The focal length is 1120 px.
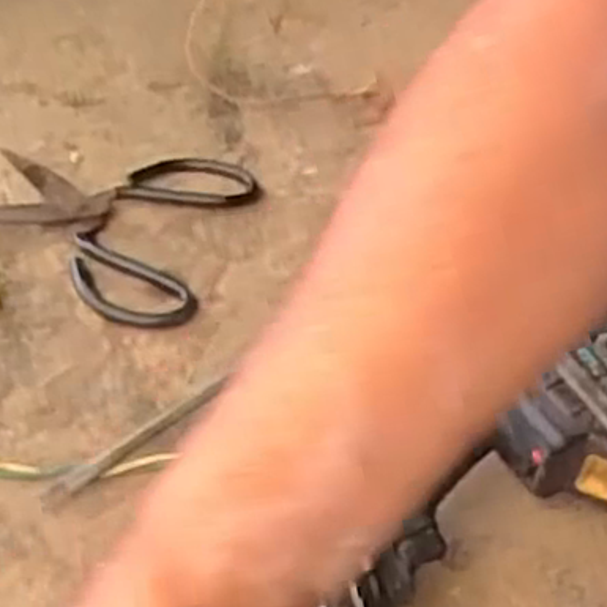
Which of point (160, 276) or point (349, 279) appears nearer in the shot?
point (349, 279)

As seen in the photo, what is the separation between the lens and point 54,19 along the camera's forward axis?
0.946m

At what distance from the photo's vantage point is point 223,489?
0.966ft

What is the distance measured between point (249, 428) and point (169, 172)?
522 mm

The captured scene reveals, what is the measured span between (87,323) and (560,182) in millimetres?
430

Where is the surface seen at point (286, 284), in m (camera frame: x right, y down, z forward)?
(-0.011, -0.012, 0.734)

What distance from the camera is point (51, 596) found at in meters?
0.578

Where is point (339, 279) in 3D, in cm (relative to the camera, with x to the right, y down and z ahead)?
(1.0, -0.7, 31.7)

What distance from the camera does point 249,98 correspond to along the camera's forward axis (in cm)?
86.7

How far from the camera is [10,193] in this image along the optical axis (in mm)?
778

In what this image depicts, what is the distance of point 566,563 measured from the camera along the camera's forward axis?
1.919ft

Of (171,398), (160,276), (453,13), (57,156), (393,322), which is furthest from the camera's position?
(453,13)

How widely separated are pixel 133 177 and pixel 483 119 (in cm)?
50.2

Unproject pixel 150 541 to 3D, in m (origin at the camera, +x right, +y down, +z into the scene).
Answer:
(-0.039, 0.061, 0.288)

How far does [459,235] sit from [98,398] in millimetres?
392

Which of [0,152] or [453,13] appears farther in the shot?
[453,13]

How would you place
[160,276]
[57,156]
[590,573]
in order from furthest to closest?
[57,156], [160,276], [590,573]

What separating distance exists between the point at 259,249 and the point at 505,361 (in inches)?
17.57

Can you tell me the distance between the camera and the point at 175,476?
0.976ft

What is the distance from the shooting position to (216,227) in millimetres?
765

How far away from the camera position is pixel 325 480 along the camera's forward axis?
11.95 inches

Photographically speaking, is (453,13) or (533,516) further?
(453,13)

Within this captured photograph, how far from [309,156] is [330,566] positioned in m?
0.546
